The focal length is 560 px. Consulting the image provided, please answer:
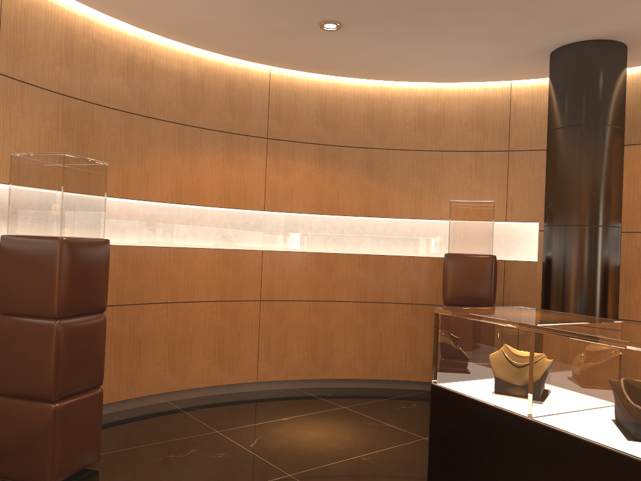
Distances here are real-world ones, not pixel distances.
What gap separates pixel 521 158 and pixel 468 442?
4004 mm

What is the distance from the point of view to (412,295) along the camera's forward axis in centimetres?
600

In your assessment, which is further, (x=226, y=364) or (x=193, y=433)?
(x=226, y=364)

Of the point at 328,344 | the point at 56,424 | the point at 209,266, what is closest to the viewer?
the point at 56,424

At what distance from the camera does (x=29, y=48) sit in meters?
4.02

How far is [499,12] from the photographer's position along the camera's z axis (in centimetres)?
416

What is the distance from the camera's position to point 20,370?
3290 millimetres

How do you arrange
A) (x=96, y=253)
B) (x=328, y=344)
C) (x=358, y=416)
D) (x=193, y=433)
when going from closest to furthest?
(x=96, y=253), (x=193, y=433), (x=358, y=416), (x=328, y=344)

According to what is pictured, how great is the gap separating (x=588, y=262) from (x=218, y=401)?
138 inches

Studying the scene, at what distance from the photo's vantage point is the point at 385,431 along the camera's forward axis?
15.1 feet

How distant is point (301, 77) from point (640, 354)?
470 cm

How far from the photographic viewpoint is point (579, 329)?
2.13 meters

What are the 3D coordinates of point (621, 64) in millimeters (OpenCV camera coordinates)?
(2511, -1463, 4624)

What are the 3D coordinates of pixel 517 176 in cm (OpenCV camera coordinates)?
(206, -67, 580)

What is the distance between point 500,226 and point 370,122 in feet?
5.82

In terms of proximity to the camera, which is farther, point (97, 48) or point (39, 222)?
point (97, 48)

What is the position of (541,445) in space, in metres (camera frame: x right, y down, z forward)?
(0.85, 0.79, 2.14)

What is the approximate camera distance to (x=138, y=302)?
4.91 m

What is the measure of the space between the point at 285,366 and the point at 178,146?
2.46m

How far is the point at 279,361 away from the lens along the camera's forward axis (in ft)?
18.9

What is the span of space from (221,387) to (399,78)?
366 centimetres

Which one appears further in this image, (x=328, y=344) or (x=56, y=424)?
(x=328, y=344)

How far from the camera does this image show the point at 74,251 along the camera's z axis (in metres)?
3.34
